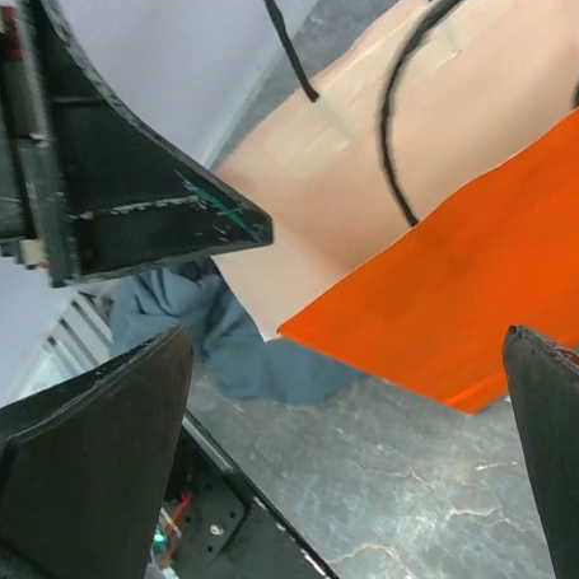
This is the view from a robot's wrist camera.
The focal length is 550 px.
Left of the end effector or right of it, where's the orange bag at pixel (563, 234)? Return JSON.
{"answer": "right"}

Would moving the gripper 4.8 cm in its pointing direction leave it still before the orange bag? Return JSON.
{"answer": true}

